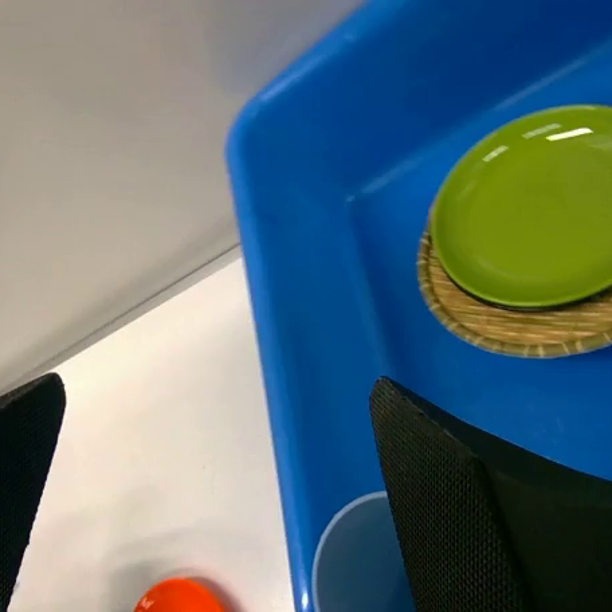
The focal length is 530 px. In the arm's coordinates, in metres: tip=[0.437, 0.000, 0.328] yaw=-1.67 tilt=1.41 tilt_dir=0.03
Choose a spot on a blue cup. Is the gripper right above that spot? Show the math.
Blue cup: at (360, 584)
Going straight down, the gripper lands at: (516, 509)
Error right in the image ≈ -0.053 m
Error up in the image ≈ -0.046 m
Image right, in the arm's axes = (cos(yaw), sin(yaw)) = (cos(-1.67), sin(-1.67)) = (-0.099, -0.995)
Image up, in the arm's axes = (-sin(yaw), cos(yaw)) = (0.995, -0.099)
Move = error right × image right + error up × image up = -0.053 × (-0.099, -0.995) + (-0.046) × (0.995, -0.099) = (-0.041, 0.057) m
Target = tip + move = (0.437, 0.000) + (-0.041, 0.057) = (0.396, 0.057) m
Distance to move = √((-0.041)² + 0.057²) = 0.070 m
Lined up (within 0.02 m)? 0.070 ≥ 0.02, so no
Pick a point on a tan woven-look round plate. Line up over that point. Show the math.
Tan woven-look round plate: at (589, 325)
Going straight down, the gripper lands at: (516, 509)
Error right in the image ≈ 0.077 m
Error up in the image ≈ 0.096 m
Image right, in the arm's axes = (cos(yaw), sin(yaw)) = (cos(-1.67), sin(-1.67)) = (-0.099, -0.995)
Image up, in the arm's axes = (-sin(yaw), cos(yaw)) = (0.995, -0.099)
Move = error right × image right + error up × image up = 0.077 × (-0.099, -0.995) + 0.096 × (0.995, -0.099) = (0.088, -0.086) m
Target = tip + move = (0.437, 0.000) + (0.088, -0.086) = (0.525, -0.086) m
Distance to move = √(0.088² + (-0.086)²) = 0.123 m
Lined up before moving (within 0.02 m)? 0.123 ≥ 0.02, so no
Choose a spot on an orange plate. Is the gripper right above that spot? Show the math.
Orange plate: at (177, 611)
Going straight down, the gripper lands at: (516, 509)
Error right in the image ≈ -0.311 m
Error up in the image ≈ -0.064 m
Image right, in the arm's axes = (cos(yaw), sin(yaw)) = (cos(-1.67), sin(-1.67)) = (-0.099, -0.995)
Image up, in the arm's axes = (-sin(yaw), cos(yaw)) = (0.995, -0.099)
Move = error right × image right + error up × image up = -0.311 × (-0.099, -0.995) + (-0.064) × (0.995, -0.099) = (-0.033, 0.316) m
Target = tip + move = (0.437, 0.000) + (-0.033, 0.316) = (0.404, 0.316) m
Distance to move = √((-0.033)² + 0.316²) = 0.318 m
Lined up (within 0.02 m)? 0.318 ≥ 0.02, so no
